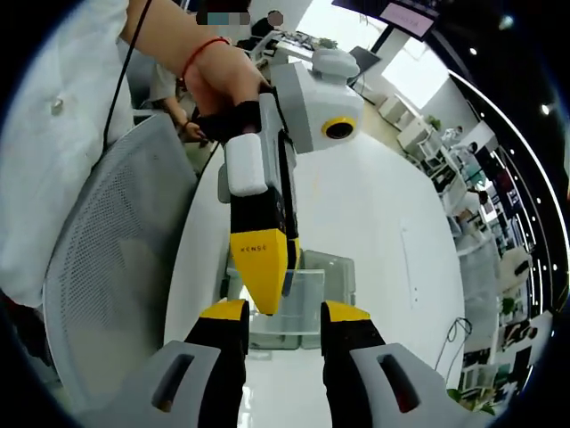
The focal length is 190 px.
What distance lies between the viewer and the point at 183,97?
66.1cm

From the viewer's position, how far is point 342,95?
105mm

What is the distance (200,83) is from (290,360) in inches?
14.89

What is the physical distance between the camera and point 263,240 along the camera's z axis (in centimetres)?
10.0

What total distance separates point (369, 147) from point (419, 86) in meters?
5.033

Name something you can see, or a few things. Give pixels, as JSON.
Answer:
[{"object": "divider", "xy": [308, 298]}]

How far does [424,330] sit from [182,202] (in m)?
0.710

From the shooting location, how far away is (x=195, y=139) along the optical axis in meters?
0.651

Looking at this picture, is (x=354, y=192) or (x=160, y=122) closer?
(x=160, y=122)

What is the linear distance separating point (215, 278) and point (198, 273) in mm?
28

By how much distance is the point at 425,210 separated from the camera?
679mm

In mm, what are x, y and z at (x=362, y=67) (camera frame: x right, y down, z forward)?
(327, -638, 557)

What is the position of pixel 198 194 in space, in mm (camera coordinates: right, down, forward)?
(-161, -43, 319)

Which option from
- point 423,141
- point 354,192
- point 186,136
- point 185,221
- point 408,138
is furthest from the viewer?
point 408,138

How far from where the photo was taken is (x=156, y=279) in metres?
0.230

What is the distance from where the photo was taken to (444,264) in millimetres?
577

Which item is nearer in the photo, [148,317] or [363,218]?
[148,317]

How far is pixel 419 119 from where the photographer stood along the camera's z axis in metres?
2.679
